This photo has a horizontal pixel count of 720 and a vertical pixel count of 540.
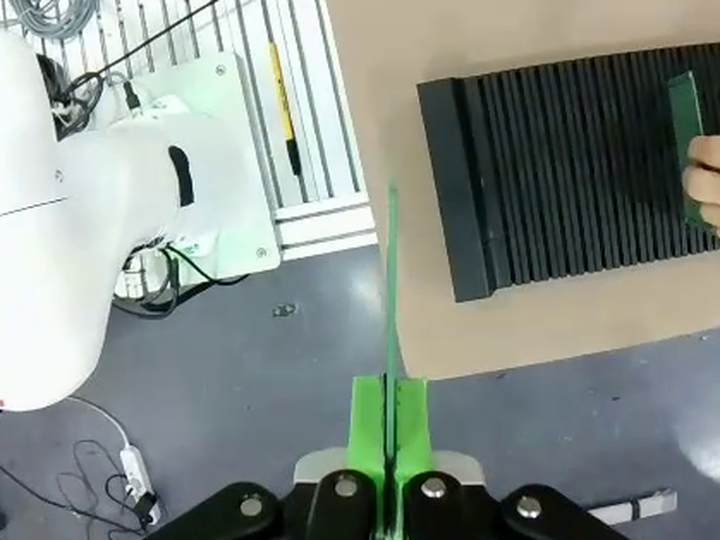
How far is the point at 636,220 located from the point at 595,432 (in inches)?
46.55

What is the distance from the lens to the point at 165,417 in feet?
5.510

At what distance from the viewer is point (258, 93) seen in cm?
66.2

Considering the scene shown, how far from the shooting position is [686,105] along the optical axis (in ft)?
1.307

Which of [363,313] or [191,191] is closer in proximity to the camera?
[191,191]

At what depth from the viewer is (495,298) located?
1.759ft

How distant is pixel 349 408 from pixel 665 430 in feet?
2.768

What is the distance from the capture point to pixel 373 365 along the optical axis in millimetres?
1528

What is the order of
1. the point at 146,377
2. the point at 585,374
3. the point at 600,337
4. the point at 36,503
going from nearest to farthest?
the point at 600,337 → the point at 585,374 → the point at 146,377 → the point at 36,503

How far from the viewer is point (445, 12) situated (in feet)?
1.597

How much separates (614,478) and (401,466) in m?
1.660

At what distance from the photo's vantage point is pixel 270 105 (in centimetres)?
66.3

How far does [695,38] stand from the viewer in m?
0.458

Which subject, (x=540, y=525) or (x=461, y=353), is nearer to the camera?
(x=540, y=525)

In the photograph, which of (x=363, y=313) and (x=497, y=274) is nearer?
(x=497, y=274)

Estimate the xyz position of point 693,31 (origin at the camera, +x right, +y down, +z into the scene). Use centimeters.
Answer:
(28.9, -20.6, 45.6)

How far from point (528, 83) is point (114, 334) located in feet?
4.841

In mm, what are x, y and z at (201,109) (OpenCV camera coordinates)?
(-177, -177, 660)

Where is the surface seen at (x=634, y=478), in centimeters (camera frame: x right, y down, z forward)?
(74.7, 58.0, 152.2)

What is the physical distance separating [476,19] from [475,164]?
0.125 metres

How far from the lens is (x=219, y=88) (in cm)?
65.4

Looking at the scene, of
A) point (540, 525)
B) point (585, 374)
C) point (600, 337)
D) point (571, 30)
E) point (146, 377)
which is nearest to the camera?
point (540, 525)

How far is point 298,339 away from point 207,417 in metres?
0.372
